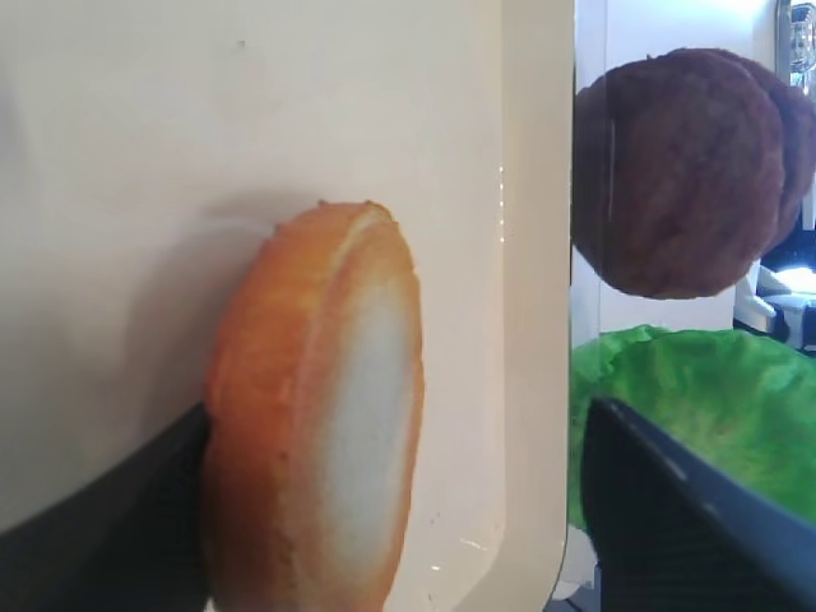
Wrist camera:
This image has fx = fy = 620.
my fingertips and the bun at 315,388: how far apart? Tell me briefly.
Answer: 1.0 inches away.
